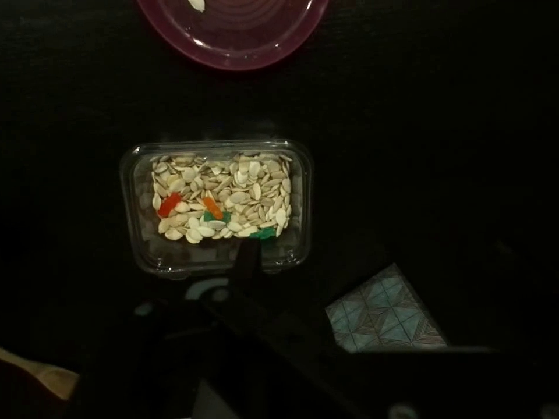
the surface at <204, 104> z distance from camera:
451 mm
the surface at <411, 49> z distance from camera:
442 mm
the surface at <457, 158> z distance from camera:
493 mm
the surface at <84, 284> z distance from camera:
527 mm
the surface at <79, 344> z distance from camera:
561 mm
the surface at <55, 349> z distance from camera:
562 mm
depth to the surface at <427, 277>:
555 mm
true distance the surface at <411, 49> to the surface at <457, 158>:
139 mm
